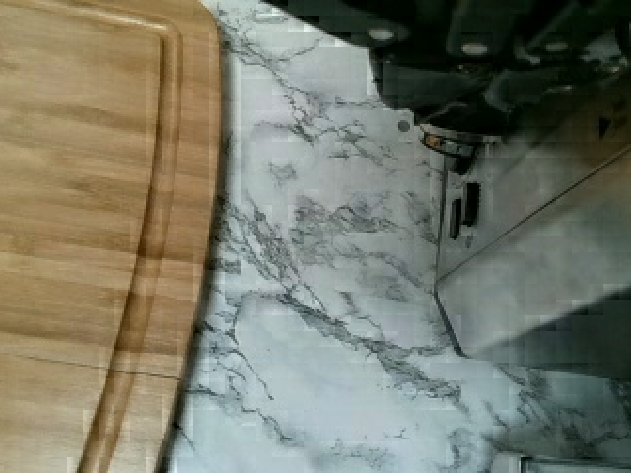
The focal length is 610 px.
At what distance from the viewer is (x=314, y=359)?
9.99 inches

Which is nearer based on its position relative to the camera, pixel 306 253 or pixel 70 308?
pixel 70 308

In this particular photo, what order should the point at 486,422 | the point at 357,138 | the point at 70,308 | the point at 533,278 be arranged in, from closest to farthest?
the point at 533,278 → the point at 70,308 → the point at 486,422 → the point at 357,138

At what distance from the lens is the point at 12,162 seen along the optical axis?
24.5 centimetres

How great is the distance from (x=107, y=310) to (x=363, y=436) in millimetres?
112

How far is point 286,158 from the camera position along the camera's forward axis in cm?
27.8

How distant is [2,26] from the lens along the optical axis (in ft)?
0.856

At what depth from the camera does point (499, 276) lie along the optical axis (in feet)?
0.617

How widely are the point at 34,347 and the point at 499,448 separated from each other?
186 millimetres

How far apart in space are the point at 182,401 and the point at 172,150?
0.333ft

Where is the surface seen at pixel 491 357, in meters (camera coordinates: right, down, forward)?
(0.066, 0.046, 0.227)

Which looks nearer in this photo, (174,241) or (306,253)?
(174,241)

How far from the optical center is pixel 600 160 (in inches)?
5.37

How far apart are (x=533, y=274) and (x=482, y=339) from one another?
0.166 feet

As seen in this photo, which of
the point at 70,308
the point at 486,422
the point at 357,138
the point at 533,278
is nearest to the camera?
the point at 533,278

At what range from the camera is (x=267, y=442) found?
24.2cm

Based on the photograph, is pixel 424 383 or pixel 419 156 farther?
pixel 419 156

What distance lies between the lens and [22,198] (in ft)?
0.791

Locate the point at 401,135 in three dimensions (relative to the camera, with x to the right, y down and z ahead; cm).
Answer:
(4.1, -4.8, 28.8)

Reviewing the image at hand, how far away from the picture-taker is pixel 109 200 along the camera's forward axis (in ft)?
0.804

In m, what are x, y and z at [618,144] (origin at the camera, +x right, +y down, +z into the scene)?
(0.066, -0.020, 0.130)

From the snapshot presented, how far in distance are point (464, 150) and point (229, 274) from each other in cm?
11.0

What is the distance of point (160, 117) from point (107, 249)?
0.197ft
